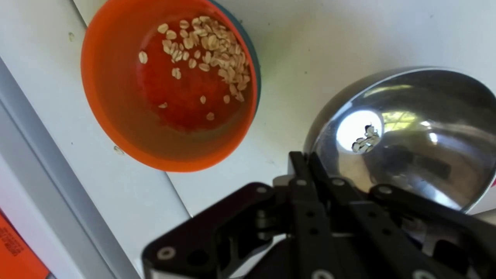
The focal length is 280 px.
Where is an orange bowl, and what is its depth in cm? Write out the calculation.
Pixel: (116, 127)
Endpoints: (83, 86), (260, 86)
Span in the image = 260 − 83 = 177 px
True span ≈ 11.9 cm
Distance = focal length × true span / span in the image = 280 × 11.9 / 177 = 18.8 cm
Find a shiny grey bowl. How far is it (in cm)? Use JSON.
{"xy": [434, 155], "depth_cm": 18.4}
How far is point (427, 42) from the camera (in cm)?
20.9
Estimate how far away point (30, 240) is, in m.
0.313
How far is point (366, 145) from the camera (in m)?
0.204
